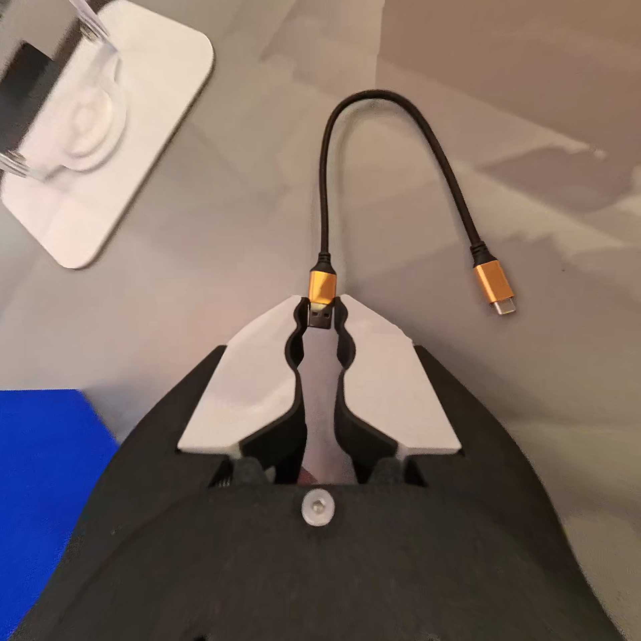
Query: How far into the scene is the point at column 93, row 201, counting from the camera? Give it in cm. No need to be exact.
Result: It's roughly 23 cm from the lens.
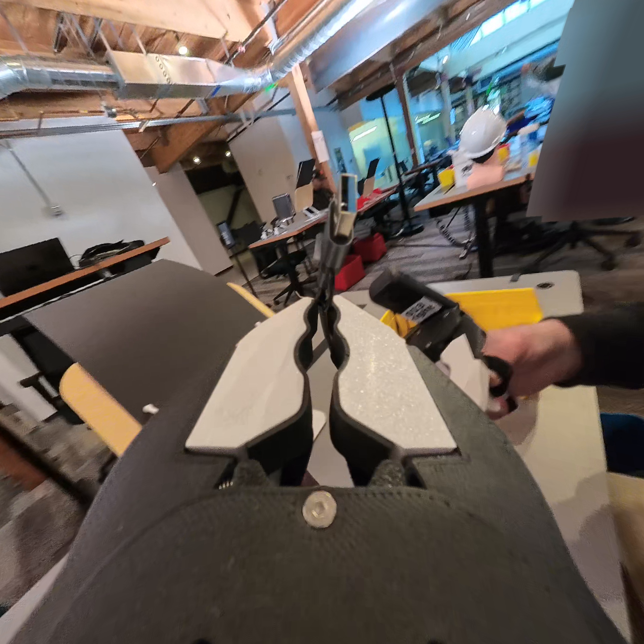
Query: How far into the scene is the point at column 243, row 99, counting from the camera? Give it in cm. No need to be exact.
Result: It's roughly 464 cm from the lens.
